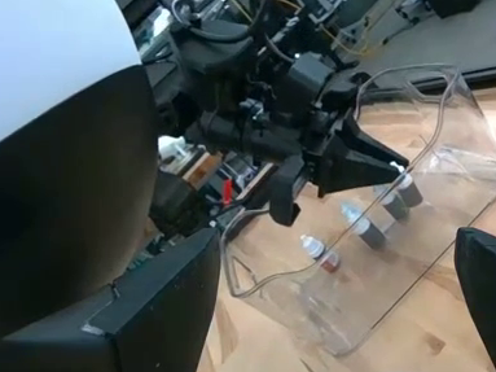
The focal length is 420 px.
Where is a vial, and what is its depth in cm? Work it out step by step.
Pixel: (314, 246)
Edges: (300, 238), (338, 266)
Apparent span = √((338 − 300)² + (266 − 238)²) = 47 px
Real span ≈ 5.0 cm
Distance from the camera = focal length × real span ÷ apparent span = 420 × 5.0 ÷ 47 = 44.7 cm
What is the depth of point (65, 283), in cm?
12.0
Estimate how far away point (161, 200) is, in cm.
67.6
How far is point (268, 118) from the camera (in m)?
0.402
